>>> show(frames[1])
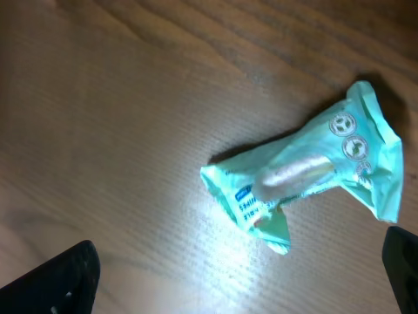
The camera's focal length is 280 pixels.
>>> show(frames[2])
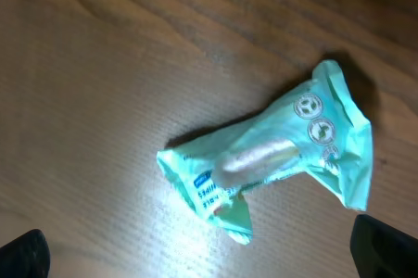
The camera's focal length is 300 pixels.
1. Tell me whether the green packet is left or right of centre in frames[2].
Right.
